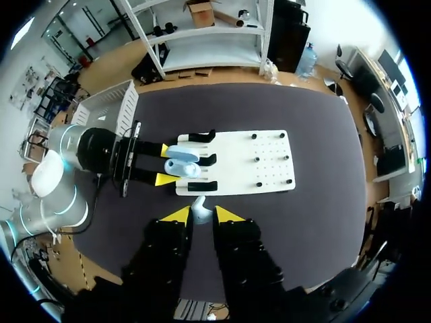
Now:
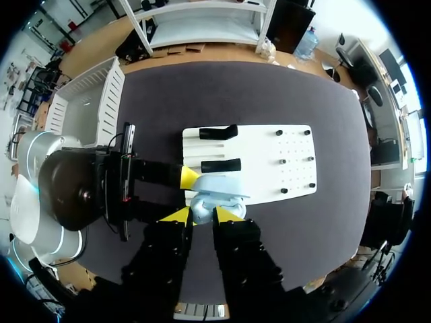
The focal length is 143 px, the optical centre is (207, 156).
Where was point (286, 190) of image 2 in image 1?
[261, 184]
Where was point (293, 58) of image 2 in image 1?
[295, 77]
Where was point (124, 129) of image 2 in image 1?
[134, 125]
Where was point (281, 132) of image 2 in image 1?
[255, 135]
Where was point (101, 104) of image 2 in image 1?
[119, 115]
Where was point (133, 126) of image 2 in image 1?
[139, 123]
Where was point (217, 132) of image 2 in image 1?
[202, 137]
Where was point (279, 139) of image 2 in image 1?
[254, 142]
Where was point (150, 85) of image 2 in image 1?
[157, 104]
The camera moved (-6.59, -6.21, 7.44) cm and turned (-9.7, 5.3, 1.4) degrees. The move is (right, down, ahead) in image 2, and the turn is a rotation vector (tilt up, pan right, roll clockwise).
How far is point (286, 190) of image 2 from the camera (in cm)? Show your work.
Same point in image 1: (261, 184)
Lens distortion: too large to triangulate
Depth by eye ≈ 25.0 cm
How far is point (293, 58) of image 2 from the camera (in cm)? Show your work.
Same point in image 1: (295, 77)
Lens distortion: too large to triangulate
Depth by eye ≈ 112.1 cm
